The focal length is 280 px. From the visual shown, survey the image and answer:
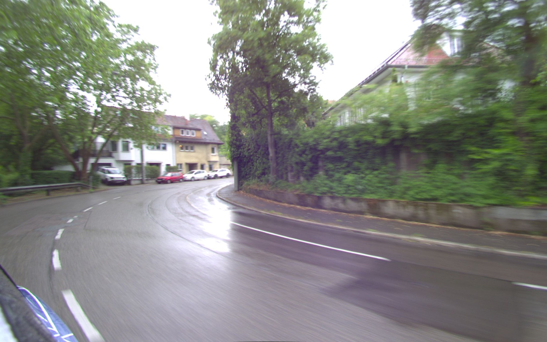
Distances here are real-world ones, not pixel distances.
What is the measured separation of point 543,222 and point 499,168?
1.43 meters

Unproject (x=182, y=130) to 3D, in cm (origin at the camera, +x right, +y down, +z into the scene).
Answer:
(-1369, -601, 4505)

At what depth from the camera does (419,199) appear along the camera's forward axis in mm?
8337

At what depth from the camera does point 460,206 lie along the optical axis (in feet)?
24.5

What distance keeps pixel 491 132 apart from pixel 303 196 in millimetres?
6476

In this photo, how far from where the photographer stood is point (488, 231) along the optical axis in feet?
23.2

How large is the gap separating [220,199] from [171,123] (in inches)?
1355

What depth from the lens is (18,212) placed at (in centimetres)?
1306

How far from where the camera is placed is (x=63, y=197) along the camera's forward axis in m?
21.0

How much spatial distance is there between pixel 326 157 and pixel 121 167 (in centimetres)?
3458

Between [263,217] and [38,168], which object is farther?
[38,168]

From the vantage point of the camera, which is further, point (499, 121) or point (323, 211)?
point (323, 211)

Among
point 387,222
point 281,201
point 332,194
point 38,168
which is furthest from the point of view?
point 38,168

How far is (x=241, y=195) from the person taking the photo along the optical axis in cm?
1857

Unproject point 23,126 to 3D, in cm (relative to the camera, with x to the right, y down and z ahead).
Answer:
(-2249, -387, 2599)

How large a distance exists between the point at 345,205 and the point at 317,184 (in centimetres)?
204

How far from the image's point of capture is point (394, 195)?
29.8 feet

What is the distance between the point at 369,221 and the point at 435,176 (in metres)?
2.26

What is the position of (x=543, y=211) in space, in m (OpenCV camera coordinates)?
(6.22, 0.93, 6.46)

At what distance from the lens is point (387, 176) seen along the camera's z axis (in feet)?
32.2

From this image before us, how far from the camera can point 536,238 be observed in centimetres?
651

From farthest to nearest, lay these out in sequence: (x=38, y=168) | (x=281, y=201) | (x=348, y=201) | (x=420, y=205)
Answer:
(x=38, y=168), (x=281, y=201), (x=348, y=201), (x=420, y=205)

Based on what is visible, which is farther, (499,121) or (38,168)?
(38,168)
